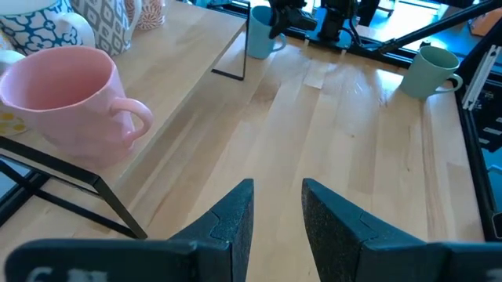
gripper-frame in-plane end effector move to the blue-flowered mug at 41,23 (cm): 23.7 left, 8.4 up
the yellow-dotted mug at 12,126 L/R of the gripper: left
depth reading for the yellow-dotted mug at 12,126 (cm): 27.5
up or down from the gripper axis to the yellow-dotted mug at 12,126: down
